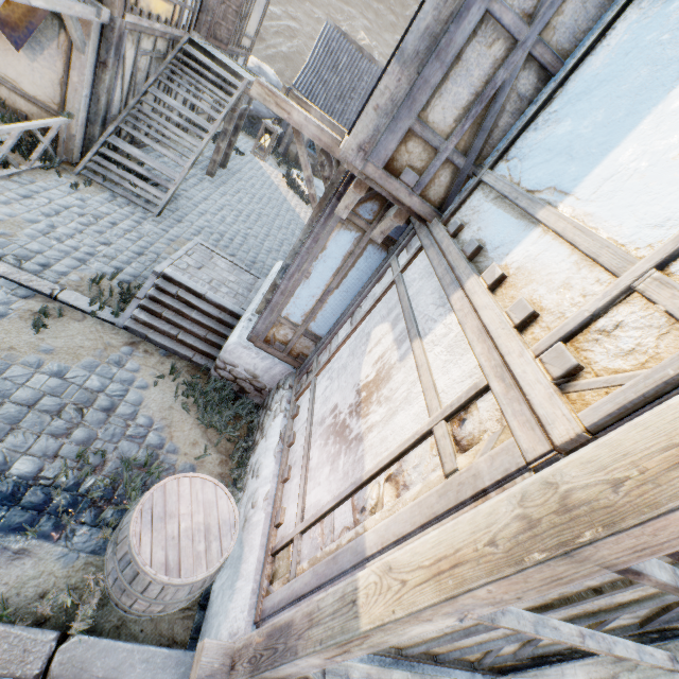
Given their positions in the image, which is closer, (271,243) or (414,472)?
(414,472)

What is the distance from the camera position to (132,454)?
13.8 feet

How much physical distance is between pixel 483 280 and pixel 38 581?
4556 mm

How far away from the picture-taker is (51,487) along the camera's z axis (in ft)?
11.7

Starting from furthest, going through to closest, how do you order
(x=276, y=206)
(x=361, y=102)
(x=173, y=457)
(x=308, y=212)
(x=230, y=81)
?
(x=361, y=102)
(x=308, y=212)
(x=276, y=206)
(x=230, y=81)
(x=173, y=457)

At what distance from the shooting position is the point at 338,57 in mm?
16453

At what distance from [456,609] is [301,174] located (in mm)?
18131

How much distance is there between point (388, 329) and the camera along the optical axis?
3.31 m

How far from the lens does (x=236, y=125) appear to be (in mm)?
11547

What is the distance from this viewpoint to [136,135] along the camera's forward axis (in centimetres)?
807

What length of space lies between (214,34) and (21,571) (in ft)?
45.1

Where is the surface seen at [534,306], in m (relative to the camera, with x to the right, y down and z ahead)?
(1.07, -0.18, 1.87)

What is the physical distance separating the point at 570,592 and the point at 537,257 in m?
2.28

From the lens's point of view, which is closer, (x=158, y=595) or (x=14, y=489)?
(x=158, y=595)

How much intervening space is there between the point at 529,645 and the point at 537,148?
4198 mm

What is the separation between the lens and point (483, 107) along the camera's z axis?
2.92 metres

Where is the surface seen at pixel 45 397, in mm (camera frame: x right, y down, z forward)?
(-3557, 699, 4102)

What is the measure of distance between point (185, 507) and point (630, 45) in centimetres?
480

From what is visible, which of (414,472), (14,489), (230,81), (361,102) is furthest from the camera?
(361,102)

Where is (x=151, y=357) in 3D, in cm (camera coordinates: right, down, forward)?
(-294, 27, 530)

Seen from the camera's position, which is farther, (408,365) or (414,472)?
(408,365)

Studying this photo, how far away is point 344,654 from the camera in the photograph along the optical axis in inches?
73.6

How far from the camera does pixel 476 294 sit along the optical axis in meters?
2.27
